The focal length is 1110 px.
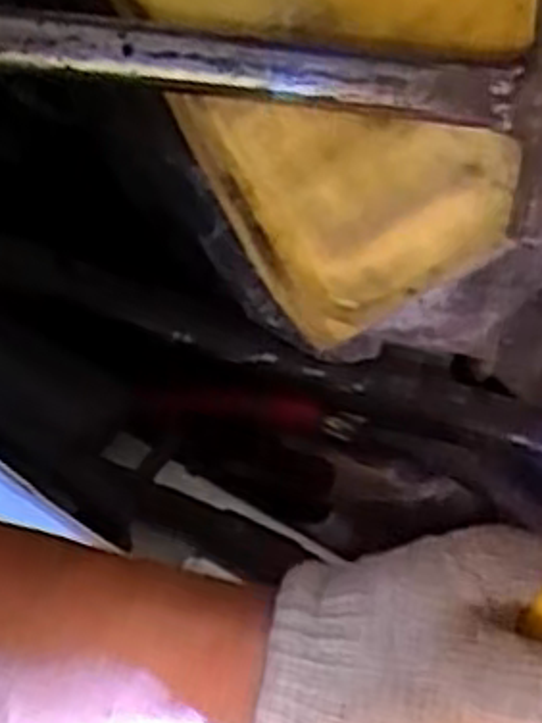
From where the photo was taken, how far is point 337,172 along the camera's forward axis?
1.338 ft

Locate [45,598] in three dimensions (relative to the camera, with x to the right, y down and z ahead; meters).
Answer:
(-0.072, 0.075, 0.347)

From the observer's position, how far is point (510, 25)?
0.430m

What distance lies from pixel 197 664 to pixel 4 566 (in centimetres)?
7.3

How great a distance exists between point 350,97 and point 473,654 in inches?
7.91

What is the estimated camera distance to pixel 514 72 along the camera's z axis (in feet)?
1.288

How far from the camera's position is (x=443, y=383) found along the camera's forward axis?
1.559ft

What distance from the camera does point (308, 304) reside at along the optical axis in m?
0.413

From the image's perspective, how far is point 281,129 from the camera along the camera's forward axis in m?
0.406

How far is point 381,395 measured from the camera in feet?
1.550

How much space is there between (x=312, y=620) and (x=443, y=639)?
0.131 feet

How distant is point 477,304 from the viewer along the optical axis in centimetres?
46.0

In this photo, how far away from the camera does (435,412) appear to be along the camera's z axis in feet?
1.555

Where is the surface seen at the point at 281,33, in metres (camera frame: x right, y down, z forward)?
(0.004, -0.119, 0.406)

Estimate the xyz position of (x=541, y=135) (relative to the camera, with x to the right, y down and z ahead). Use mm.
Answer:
(97, -81, 404)
